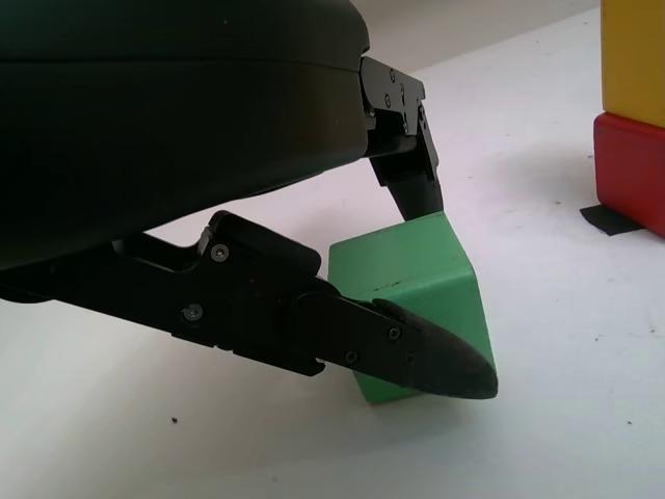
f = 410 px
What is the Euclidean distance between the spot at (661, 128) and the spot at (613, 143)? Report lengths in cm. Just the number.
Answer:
2.2
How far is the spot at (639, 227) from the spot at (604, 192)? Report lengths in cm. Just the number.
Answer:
2.3
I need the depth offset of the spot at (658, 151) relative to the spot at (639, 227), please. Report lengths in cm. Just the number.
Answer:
-2.5
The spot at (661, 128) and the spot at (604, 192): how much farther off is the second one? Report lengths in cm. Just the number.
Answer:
4.0
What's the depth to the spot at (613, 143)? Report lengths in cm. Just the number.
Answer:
17.9
